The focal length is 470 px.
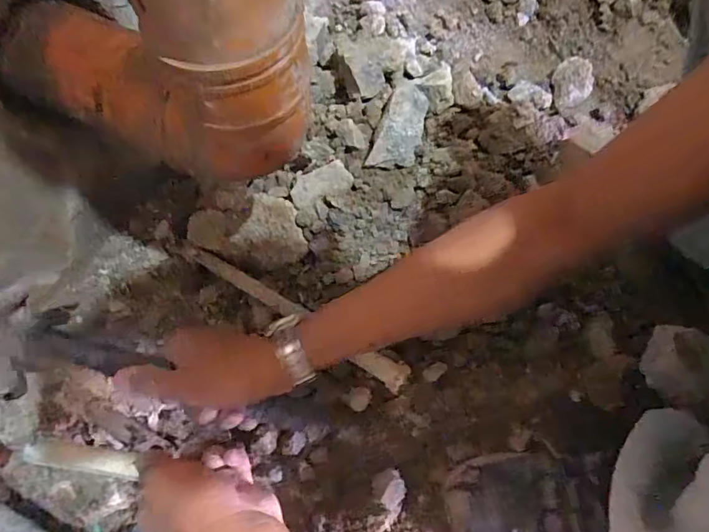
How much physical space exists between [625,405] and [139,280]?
20.89 inches

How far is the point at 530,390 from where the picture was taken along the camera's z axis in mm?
499

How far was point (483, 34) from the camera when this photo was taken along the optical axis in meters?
0.657

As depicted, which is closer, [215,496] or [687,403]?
[215,496]

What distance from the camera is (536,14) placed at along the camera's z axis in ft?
2.158

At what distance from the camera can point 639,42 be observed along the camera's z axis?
0.653m

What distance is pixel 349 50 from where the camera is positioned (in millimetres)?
584

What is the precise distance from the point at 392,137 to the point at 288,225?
6.13 inches

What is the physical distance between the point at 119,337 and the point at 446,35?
571 mm

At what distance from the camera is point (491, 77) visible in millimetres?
623

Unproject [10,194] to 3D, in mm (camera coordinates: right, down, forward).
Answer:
(-291, -61, 398)

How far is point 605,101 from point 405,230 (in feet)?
1.185

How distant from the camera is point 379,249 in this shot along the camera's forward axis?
0.505 metres

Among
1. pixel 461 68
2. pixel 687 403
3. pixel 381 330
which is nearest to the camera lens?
pixel 381 330

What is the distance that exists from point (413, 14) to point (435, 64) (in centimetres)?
11.0

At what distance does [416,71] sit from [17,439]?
597mm

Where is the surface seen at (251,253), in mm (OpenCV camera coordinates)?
(-110, -14, 499)

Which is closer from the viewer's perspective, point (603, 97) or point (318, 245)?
point (318, 245)

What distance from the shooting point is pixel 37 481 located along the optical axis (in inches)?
18.04

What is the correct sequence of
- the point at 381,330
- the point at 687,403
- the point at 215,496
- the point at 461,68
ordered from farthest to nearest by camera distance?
the point at 461,68 > the point at 687,403 > the point at 381,330 > the point at 215,496

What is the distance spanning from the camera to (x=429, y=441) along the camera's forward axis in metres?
0.484

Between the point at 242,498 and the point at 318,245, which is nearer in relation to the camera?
the point at 242,498

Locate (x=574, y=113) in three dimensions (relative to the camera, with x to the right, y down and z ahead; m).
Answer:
(0.298, -0.206, 0.636)
